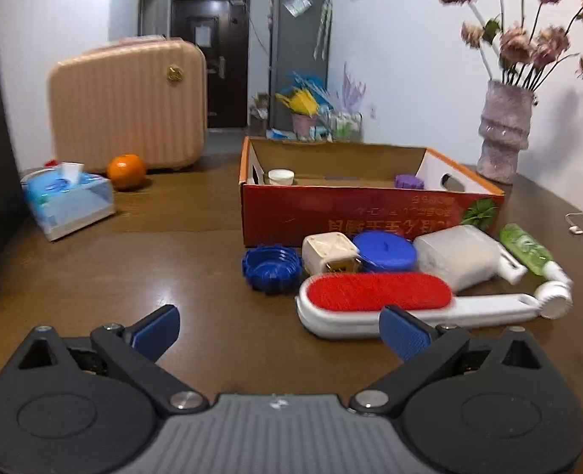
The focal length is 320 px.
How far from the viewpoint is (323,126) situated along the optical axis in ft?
7.321

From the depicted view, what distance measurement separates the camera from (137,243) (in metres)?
0.332

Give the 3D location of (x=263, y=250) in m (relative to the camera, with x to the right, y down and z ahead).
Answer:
(-0.026, 0.012, 0.293)

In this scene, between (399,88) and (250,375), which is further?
(399,88)

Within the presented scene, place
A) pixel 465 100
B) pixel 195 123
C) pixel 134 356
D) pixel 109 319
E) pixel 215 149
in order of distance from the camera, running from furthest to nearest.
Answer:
pixel 215 149 > pixel 465 100 > pixel 195 123 > pixel 109 319 > pixel 134 356

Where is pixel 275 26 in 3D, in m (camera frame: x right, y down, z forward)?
(-0.134, -2.010, 2.547)

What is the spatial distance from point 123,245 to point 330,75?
2936mm

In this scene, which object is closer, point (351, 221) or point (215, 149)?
point (351, 221)

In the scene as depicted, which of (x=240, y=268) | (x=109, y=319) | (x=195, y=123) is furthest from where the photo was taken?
(x=195, y=123)

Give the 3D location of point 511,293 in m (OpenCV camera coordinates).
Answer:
(0.238, 0.063, 0.280)

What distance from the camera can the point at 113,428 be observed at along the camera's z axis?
0.142ft

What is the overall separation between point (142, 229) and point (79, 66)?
0.345 metres

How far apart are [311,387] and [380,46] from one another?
6.689 feet

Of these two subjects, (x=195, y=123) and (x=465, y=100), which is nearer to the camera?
(x=195, y=123)

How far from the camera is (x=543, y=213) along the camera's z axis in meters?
0.495

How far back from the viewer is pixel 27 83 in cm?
189.3

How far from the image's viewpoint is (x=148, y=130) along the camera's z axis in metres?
0.493

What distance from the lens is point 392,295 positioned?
9.20 inches

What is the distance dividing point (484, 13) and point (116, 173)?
1239 mm

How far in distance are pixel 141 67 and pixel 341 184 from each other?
1.313ft

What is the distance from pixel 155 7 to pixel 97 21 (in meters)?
1.654

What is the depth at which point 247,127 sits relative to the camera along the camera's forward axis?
461.8 cm

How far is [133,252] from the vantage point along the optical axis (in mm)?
315
